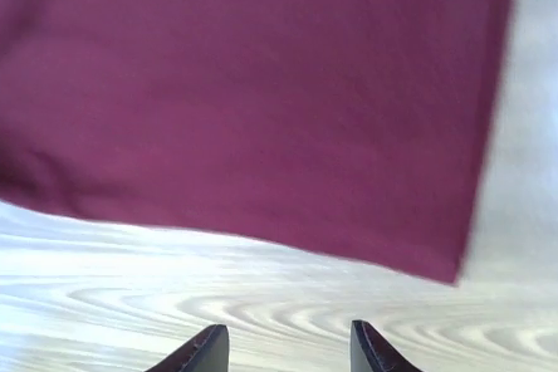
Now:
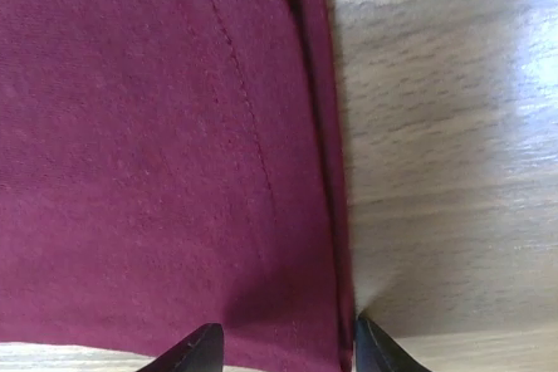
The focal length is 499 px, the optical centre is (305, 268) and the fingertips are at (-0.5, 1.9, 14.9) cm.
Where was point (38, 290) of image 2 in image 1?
[227, 183]
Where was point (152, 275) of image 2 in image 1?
[328, 177]
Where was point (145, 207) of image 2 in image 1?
[341, 118]
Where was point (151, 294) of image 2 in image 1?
[320, 193]
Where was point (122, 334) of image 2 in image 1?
[283, 228]
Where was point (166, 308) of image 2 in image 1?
[328, 206]
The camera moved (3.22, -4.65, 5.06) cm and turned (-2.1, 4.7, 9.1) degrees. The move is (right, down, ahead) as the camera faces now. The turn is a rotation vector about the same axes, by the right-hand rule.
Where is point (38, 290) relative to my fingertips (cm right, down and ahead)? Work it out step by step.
In image 1: (227, 183)
Lens distortion: small
Without the rotation = (227, 183) rotated by (2.1, -4.7, -9.1) degrees = (170, 180)
Parallax in x = 170 - 38 = 132 px
Pixels from centre = 170 - 305 = -135 px
Depth = (focal length · move right - pixels from centre · move ahead) / parallax = (499 · 3.22 - (-135) · 5.06) / 132 = (1606.78 - (-683.1)) / 132 = 2289.88 / 132 = 17.3 cm
Right of the camera = (x - centre x) · depth / focal length = (38 - 305) · 17.3 / 499 = -9.3 cm
Down from the camera = (y - centre y) · depth / focal length = (290 - 268) · 17.3 / 499 = 0.8 cm
From the fingertips = (right, down, depth) - fingertips = (-9.3, 0.8, 17.3) - (-0.5, 1.9, 14.9) = (-8.8, -1.1, 2.4) cm
Between the fingers? no
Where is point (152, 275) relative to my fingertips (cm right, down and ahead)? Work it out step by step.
In image 1: (328, 177)
Lens distortion: small
Without the rotation = (328, 177) rotated by (2.1, -4.7, -9.1) degrees = (271, 159)
Parallax in x = 271 - 152 = 119 px
Pixels from centre = 271 - 305 = -34 px
Depth = (focal length · move right - pixels from centre · move ahead) / parallax = (499 · 3.22 - (-34) · 5.06) / 119 = (1606.78 - (-172.04)) / 119 = 1778.82 / 119 = 14.9 cm
Right of the camera = (x - centre x) · depth / focal length = (152 - 305) · 14.9 / 499 = -4.6 cm
Down from the camera = (y - centre y) · depth / focal length = (275 - 268) · 14.9 / 499 = 0.2 cm
From the fingertips = (right, down, depth) - fingertips = (-4.6, 0.2, 14.9) - (-0.5, 1.9, 14.9) = (-4.1, -1.7, 0.0) cm
Between the fingers? maybe
